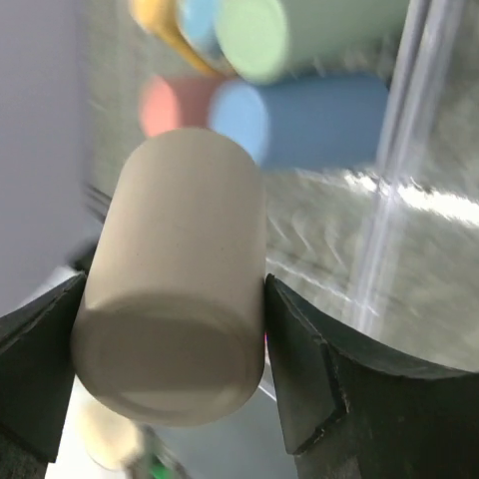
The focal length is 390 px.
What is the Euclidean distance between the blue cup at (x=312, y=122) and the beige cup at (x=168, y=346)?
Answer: 21.2 cm.
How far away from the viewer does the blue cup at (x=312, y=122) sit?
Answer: 26.7 cm.
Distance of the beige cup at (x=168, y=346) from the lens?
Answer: 11.1 cm.
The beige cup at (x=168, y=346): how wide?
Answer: 5.5 cm.
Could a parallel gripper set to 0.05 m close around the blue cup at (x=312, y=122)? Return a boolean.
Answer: False
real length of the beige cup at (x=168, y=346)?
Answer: 10.5 cm.
